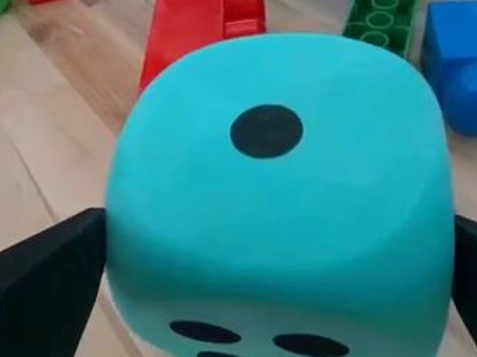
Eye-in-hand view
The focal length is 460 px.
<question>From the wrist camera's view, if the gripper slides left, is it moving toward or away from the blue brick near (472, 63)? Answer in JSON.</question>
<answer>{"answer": "away from"}</answer>
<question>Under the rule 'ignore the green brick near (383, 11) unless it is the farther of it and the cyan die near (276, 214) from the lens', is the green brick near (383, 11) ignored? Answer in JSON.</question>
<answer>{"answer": "no"}</answer>
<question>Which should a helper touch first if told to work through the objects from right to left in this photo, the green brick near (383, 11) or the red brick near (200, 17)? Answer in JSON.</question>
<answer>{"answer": "the green brick"}</answer>
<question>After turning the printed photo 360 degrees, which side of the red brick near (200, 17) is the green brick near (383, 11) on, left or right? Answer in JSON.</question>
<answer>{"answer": "right"}</answer>
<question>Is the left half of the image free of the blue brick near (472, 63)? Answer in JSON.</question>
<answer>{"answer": "yes"}</answer>
